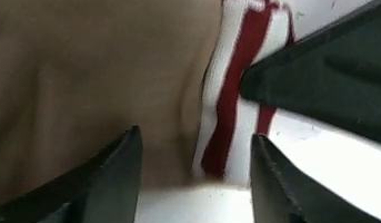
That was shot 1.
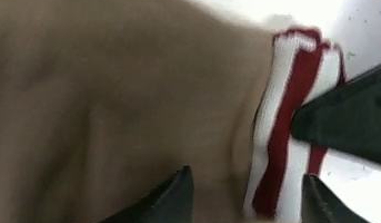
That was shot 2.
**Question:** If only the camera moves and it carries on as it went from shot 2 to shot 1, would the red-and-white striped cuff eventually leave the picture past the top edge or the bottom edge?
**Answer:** the top edge

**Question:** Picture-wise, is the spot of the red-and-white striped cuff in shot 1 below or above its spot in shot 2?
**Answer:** above

